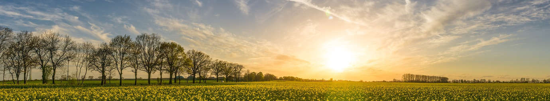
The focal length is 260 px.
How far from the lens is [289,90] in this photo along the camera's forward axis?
27.6 m

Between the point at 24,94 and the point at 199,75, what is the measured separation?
59.9 meters

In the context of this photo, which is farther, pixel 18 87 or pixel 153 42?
pixel 153 42

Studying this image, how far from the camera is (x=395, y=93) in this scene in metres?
26.4

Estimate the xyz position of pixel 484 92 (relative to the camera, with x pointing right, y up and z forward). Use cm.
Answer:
(2561, -510, 3209)

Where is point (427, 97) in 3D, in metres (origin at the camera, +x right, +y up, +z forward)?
(13.18, -4.05, 22.64)

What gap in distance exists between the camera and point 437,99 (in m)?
22.6

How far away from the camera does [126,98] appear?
18547mm

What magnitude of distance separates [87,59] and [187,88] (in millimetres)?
35651

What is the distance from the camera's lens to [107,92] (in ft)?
74.2

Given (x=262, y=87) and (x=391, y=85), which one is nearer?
(x=262, y=87)

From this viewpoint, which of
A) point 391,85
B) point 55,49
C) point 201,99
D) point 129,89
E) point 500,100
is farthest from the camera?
point 391,85

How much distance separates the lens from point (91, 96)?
63.2ft

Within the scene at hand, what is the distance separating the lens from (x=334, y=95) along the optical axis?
75.8 ft

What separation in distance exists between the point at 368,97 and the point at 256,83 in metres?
51.9

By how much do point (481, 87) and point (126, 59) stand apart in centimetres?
6458

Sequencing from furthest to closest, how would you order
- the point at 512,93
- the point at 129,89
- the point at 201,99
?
1. the point at 512,93
2. the point at 129,89
3. the point at 201,99

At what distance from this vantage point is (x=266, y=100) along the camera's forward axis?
18.6m

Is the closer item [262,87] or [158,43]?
[262,87]

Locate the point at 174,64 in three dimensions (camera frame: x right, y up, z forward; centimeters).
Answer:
(-2093, -287, 5469)

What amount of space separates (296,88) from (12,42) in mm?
47582

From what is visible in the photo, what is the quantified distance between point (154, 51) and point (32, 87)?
20.1 metres

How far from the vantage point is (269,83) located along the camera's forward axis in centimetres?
7419
